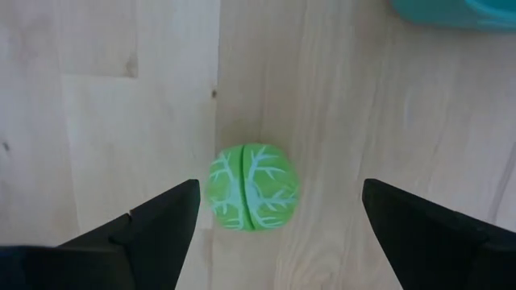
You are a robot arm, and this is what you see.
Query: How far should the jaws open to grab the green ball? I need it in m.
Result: 0.049 m
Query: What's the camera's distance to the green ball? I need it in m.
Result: 0.128 m
